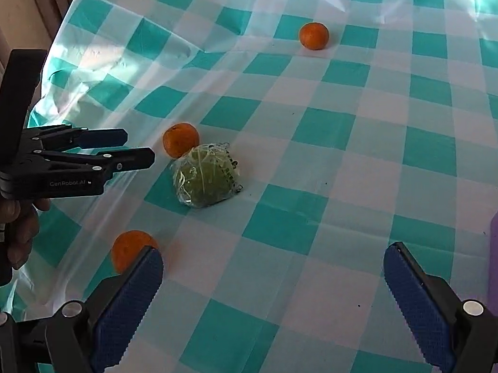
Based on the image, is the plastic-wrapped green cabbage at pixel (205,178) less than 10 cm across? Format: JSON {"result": true}
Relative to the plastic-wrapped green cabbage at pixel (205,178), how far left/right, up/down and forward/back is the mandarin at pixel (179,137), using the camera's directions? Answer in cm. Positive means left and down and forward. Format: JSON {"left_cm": 3.7, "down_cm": -3.8, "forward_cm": 4.0}
